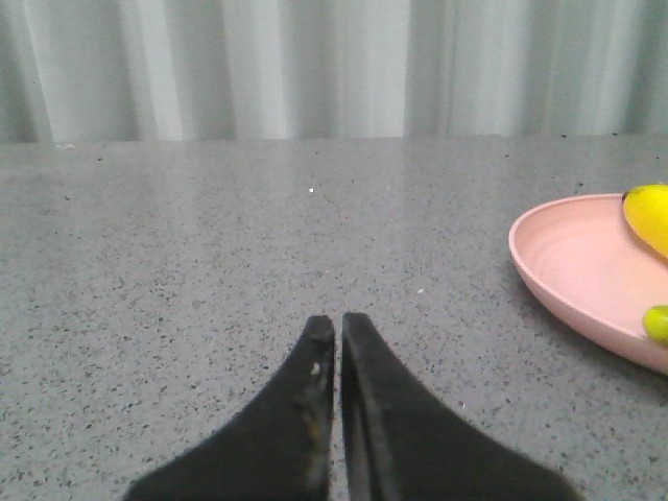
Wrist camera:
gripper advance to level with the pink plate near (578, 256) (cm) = 21.6
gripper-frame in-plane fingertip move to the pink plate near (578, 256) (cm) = right by 16.5 and down by 6.5
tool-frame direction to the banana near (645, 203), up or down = down
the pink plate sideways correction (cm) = right by 16.5
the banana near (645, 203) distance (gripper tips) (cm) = 30.2
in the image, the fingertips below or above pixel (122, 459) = above
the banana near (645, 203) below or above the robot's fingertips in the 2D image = above
